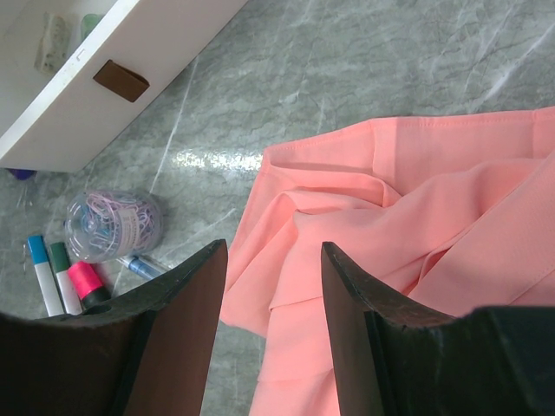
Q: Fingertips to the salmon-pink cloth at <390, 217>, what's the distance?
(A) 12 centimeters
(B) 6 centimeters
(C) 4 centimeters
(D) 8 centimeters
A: (D)
